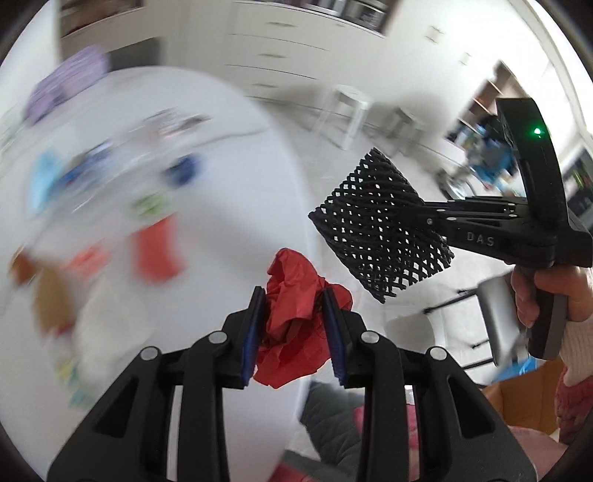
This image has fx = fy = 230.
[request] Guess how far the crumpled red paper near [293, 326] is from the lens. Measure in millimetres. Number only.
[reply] 105
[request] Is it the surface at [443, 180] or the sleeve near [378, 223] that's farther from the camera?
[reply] surface at [443, 180]
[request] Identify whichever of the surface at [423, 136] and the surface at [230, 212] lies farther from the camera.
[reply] surface at [423, 136]
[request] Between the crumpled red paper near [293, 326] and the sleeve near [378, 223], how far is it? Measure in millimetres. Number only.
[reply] 117
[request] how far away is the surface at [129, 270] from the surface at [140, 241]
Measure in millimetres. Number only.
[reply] 40
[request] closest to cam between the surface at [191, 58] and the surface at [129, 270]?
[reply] surface at [129, 270]
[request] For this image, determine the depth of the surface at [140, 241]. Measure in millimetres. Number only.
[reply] 208
